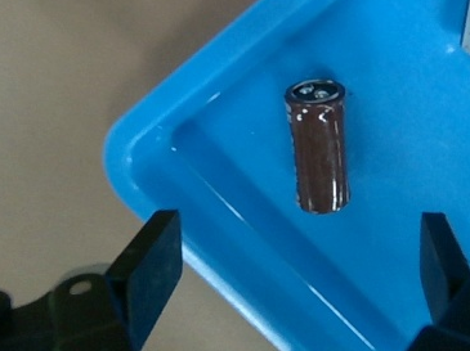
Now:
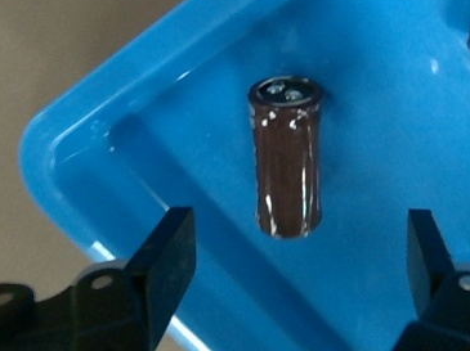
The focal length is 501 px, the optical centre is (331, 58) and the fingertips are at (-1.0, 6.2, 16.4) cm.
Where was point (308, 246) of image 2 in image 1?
[341, 219]
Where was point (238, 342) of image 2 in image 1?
[287, 309]
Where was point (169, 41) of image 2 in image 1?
[218, 58]
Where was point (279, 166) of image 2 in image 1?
[313, 153]
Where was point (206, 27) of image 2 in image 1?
[248, 44]
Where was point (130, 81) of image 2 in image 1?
[188, 92]
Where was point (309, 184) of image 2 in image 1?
[338, 167]
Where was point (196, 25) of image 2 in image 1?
[239, 43]
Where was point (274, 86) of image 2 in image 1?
[305, 88]
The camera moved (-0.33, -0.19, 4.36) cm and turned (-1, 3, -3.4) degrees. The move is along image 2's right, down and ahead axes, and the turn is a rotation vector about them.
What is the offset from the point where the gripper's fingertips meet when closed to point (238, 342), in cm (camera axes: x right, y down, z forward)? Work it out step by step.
Match in image 1: (287, 309)
Lens distortion: small
Corrected for the turn = (287, 309) rotated by (1, -3, 3.4) degrees = (246, 296)
Shift in y = 296 - 342 = -46 px
Pixels from centre = 296 - 58 = 238 px
Depth = (focal length * move down - pixels from centre * move ahead) / shift = (501 * (-0.19) - 238 * 4.36) / (-46) = (-95.19 - 1037.68) / (-46) = -1132.87 / (-46) = 24.6 cm
Right of the camera: about -4.6 cm
Down from the camera: about 14.2 cm
Offset = (right, down, depth) - fingertips = (-4.6, 14.2, 24.6) - (-1.0, 6.2, 16.4) = (-3.6, 8.0, 8.2) cm
Is that point where the fingertips would close? no
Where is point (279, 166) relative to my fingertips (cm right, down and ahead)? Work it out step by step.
Match in image 1: (313, 153)
Lens distortion: small
Corrected for the turn = (313, 153) rotated by (1, -3, 3.4) degrees = (281, 142)
Shift in y = 142 - 166 = -24 px
Pixels from centre = 142 - 58 = 84 px
Depth = (focal length * move down - pixels from centre * move ahead) / shift = (501 * (-0.19) - 84 * 4.36) / (-24) = (-95.19 - 366.24) / (-24) = -461.43 / (-24) = 19.2 cm
Right of the camera = (x - centre x) * depth / focal length = (279 - 331) * 19.2 / 501 = -2.0 cm
Down from the camera = (y - centre y) * depth / focal length = (166 - 58) * 19.2 / 501 = 4.1 cm
Offset = (right, down, depth) - fingertips = (-2.0, 4.1, 19.2) - (-1.0, 6.2, 16.4) = (-1.0, -2.1, 2.8) cm
Is that point where the fingertips would close? no
